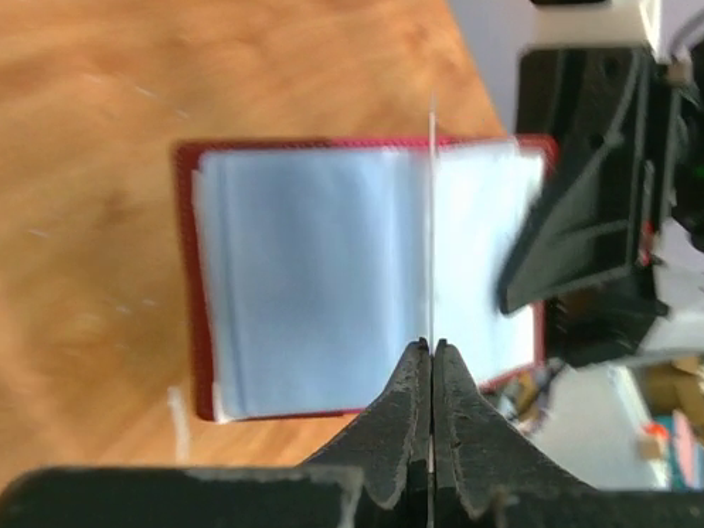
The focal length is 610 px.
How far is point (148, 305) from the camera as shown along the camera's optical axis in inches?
11.46

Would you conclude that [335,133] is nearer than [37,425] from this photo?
No

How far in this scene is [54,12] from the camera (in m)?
0.294

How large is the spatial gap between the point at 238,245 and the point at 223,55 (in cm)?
19.4

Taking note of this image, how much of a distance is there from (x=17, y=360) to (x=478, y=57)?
24.71 inches

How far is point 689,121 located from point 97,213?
0.296m

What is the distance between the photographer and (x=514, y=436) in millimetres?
87

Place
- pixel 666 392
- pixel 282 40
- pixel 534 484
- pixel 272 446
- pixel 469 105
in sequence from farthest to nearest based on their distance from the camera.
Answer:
1. pixel 666 392
2. pixel 469 105
3. pixel 282 40
4. pixel 272 446
5. pixel 534 484

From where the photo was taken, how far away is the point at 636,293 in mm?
443

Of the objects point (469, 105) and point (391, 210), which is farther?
point (469, 105)

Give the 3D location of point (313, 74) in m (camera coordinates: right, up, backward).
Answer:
(-0.025, 0.132, -0.439)

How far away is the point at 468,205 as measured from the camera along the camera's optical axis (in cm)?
22.6

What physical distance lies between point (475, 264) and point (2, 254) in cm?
17.9

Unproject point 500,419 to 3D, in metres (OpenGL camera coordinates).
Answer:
(0.024, -0.025, -0.094)

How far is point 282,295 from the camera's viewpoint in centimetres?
22.1

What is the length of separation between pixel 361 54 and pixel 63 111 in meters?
0.271

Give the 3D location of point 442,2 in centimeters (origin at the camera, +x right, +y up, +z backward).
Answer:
(9.9, 28.2, -65.9)

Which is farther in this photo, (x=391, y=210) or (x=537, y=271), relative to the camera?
(x=537, y=271)

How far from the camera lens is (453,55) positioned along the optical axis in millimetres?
646

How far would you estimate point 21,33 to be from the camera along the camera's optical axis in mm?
279

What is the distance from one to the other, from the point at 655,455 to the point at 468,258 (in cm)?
78.2

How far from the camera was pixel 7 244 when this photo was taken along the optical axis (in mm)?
252

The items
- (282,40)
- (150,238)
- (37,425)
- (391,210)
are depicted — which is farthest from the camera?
(282,40)
